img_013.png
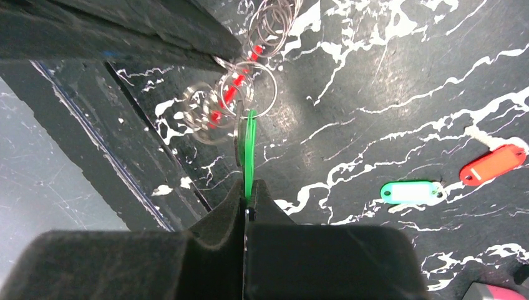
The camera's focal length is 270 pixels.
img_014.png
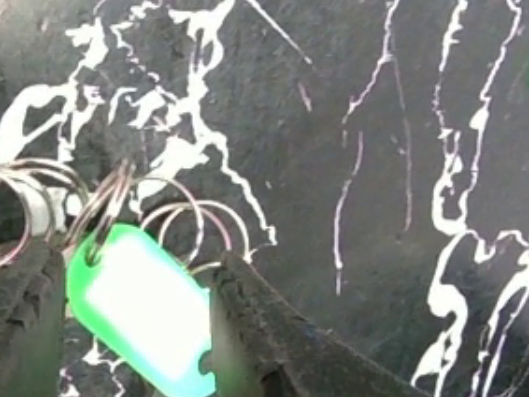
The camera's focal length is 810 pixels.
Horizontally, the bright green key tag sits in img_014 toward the left.
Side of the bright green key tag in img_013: right.
